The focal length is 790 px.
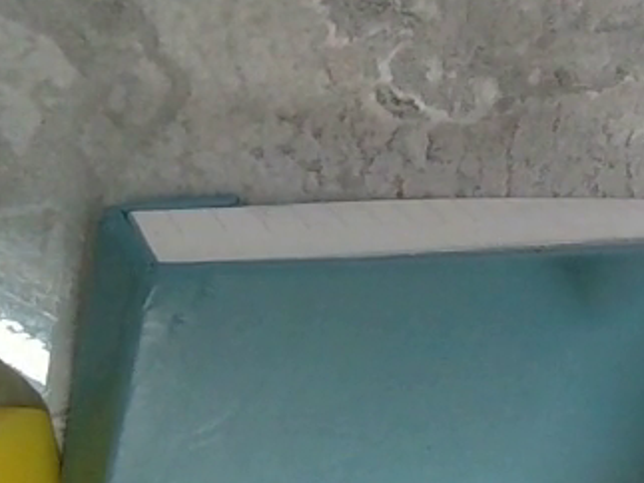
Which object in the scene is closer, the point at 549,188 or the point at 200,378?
the point at 200,378

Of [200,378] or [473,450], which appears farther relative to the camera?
[473,450]

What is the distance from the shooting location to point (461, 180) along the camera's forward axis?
10.4cm

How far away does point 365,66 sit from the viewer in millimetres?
88

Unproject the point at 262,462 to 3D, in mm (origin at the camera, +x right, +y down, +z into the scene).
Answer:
(-7, 25, 93)

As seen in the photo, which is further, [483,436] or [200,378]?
[483,436]

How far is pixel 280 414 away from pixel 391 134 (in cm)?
3.5

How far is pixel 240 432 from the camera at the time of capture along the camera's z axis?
88 millimetres

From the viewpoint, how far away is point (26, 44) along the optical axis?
0.070 meters

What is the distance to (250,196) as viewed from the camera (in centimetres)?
9.0

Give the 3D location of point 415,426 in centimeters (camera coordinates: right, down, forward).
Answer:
(1.2, 2.3, 10.2)

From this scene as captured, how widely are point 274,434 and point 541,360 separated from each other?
0.128 feet

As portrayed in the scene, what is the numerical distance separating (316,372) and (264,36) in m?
0.037

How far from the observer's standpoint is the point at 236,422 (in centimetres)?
8.8

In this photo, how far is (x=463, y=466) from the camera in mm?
112

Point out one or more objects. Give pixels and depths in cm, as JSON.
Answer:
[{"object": "cover", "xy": [451, 430], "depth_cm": 10.6}]

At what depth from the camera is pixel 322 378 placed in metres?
0.090
